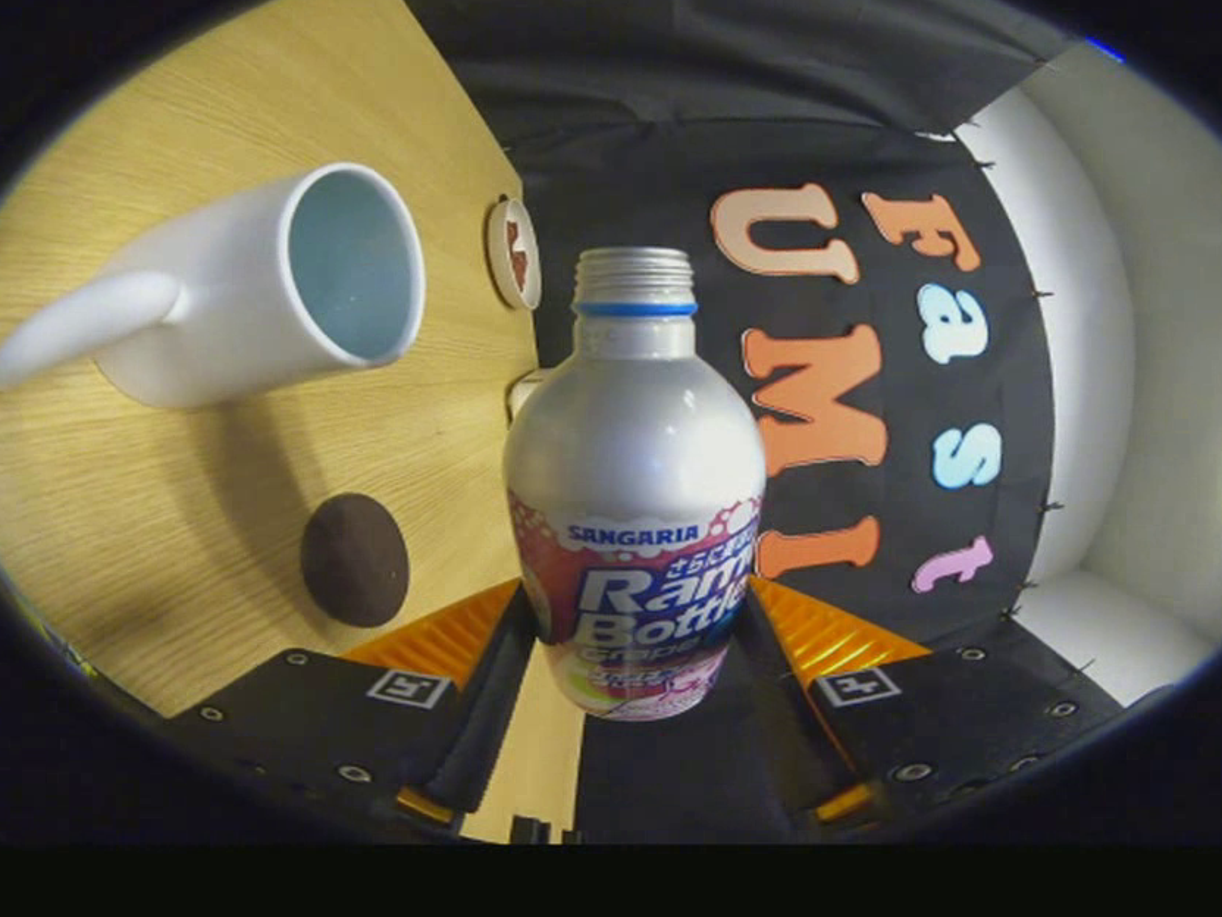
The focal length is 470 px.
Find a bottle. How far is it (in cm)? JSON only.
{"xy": [632, 441], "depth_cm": 9.4}
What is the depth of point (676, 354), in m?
0.104
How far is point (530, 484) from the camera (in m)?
0.101
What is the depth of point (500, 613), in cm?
11.6
